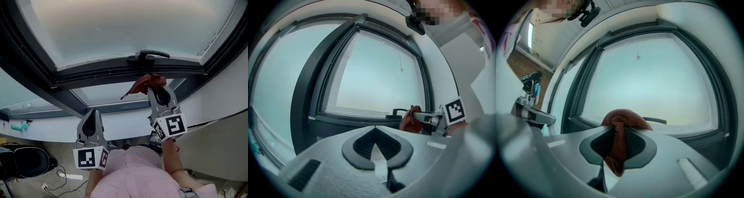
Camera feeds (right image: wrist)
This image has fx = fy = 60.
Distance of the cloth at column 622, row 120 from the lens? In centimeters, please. Somewhere near 9.5 cm.
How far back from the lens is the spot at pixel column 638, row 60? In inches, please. It's 13.1 in away.
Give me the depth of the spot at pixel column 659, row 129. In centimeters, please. It's about 18.3 cm away.
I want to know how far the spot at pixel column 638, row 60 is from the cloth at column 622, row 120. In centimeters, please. approx 38.7 cm
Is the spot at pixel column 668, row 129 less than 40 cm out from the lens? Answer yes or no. yes
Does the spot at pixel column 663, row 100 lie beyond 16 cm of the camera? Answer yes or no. yes
